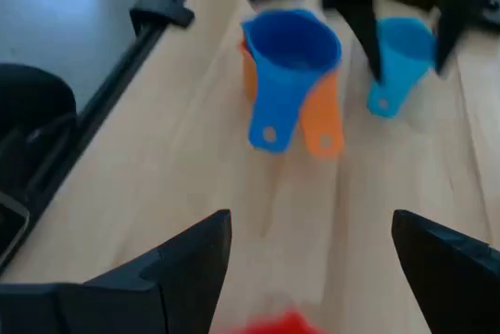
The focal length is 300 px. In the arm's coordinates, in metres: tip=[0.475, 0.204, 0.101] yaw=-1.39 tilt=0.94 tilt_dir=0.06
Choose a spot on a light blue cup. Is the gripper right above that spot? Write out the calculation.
Light blue cup: pixel (406, 38)
Spot straight below the gripper: (276, 285)
Error right in the picture ≈ 0.133 m
Error up in the picture ≈ 0.254 m
Picture right, in the arm's axes = (cos(yaw), sin(yaw)) = (cos(-1.39), sin(-1.39)) = (0.180, -0.984)
Picture up, in the arm's axes = (-sin(yaw), cos(yaw)) = (0.984, 0.180)
Move = error right × picture right + error up × picture up = 0.133 × (0.180, -0.984) + 0.254 × (0.984, 0.180) = (0.274, -0.085) m
Goal = tip + move = (0.475, 0.204) + (0.274, -0.085) = (0.749, 0.119) m
Length of the move = √(0.274² + (-0.085)²) = 0.287 m
Lined up (within 0.02 m)? 0.287 ≥ 0.02, so no
